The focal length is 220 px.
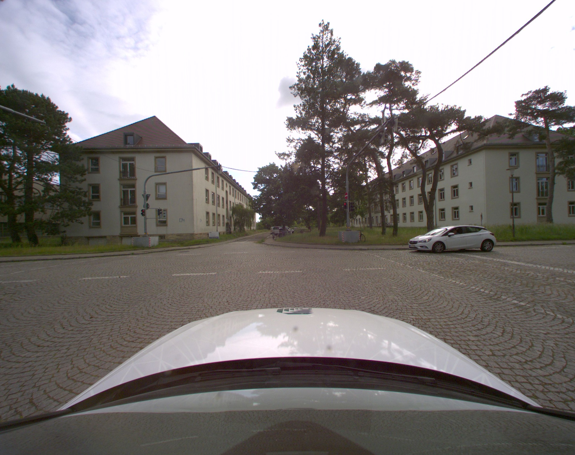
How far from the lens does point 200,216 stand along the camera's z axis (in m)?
30.5

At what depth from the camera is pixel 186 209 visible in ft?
92.2

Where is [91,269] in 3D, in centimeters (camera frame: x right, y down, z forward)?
(-831, 178, 894)

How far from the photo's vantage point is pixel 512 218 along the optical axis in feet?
98.1

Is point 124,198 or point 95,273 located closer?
point 95,273

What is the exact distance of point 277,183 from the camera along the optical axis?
34.4m

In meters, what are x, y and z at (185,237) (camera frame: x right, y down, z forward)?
(-13.88, 1.42, 28.07)

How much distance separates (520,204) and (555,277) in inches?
1362

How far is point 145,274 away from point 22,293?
2.74 m

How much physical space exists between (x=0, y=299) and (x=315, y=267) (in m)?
8.38

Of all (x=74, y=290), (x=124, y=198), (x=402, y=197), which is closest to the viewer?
(x=74, y=290)

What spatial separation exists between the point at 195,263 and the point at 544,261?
14.3 m

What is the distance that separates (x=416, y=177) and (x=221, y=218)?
1605 inches

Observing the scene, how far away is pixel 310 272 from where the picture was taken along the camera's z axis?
7354 mm

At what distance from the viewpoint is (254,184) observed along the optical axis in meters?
37.5

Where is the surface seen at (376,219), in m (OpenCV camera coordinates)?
(25.79, -2.08, 65.11)

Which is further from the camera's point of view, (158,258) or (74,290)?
(158,258)

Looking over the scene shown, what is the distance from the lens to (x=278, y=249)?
15.7 meters

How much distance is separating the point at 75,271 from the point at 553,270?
671 inches

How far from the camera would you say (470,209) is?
32.5 metres

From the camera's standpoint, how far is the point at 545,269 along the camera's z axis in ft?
22.9

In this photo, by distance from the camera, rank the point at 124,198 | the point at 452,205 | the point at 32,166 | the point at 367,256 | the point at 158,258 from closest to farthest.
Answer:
1. the point at 367,256
2. the point at 158,258
3. the point at 32,166
4. the point at 124,198
5. the point at 452,205

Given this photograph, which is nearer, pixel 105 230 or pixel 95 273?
pixel 95 273
